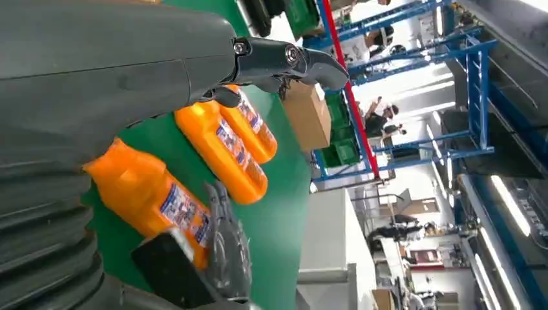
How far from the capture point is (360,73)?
254.2cm

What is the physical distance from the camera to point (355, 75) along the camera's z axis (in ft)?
8.29
